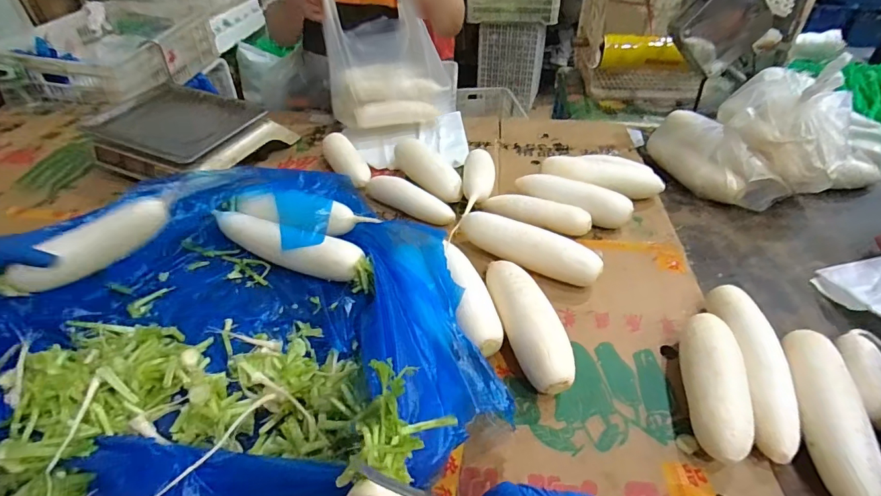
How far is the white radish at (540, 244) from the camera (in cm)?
72.8
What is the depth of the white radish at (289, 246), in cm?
72.7
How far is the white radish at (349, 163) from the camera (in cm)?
96.1
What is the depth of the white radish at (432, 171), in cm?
92.1
